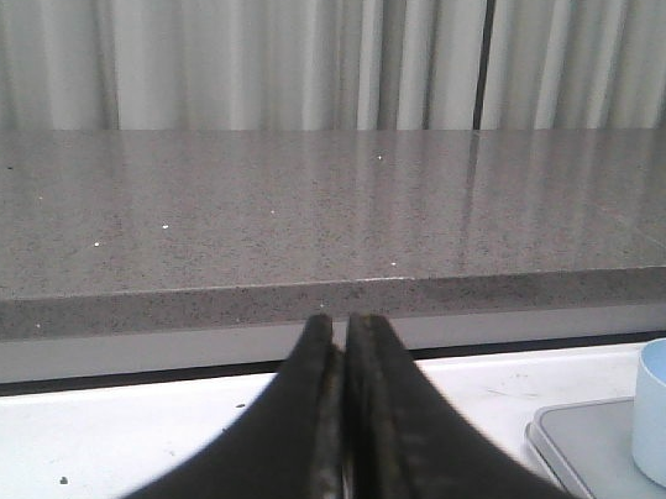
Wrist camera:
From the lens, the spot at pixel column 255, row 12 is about 104 cm away.
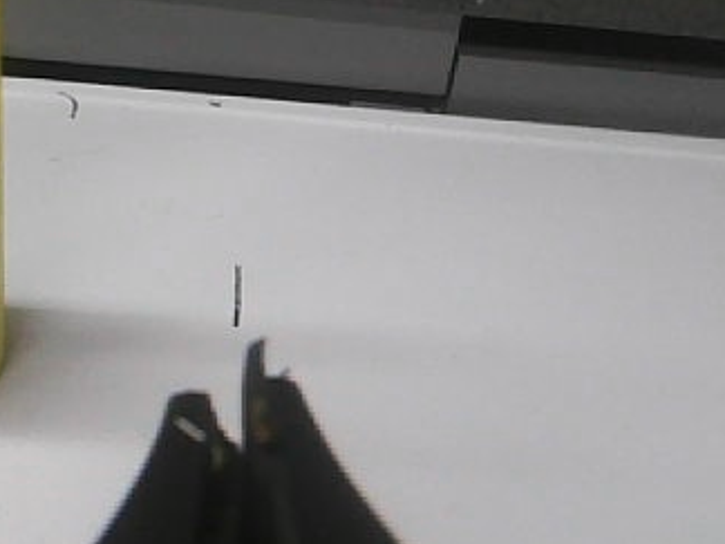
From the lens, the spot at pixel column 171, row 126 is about 51 cm away.
